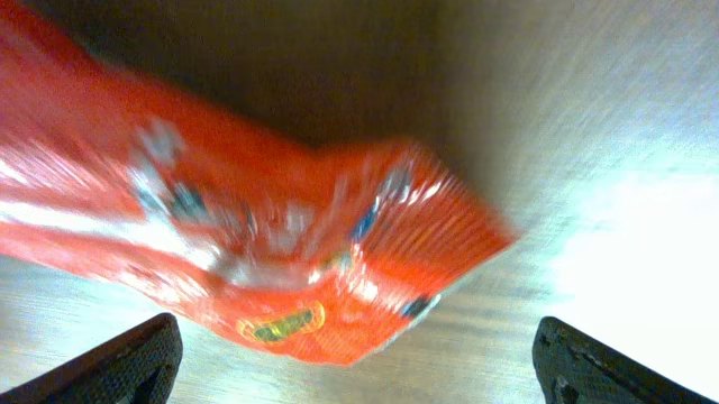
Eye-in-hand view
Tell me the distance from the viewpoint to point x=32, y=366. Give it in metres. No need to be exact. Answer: 0.22 m
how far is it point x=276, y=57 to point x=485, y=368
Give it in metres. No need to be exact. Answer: 0.13 m
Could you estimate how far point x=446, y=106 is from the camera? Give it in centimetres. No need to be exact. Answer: 9 cm
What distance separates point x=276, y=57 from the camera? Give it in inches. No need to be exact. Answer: 4 in
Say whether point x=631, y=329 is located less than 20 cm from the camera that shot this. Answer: yes
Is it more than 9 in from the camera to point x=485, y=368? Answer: no
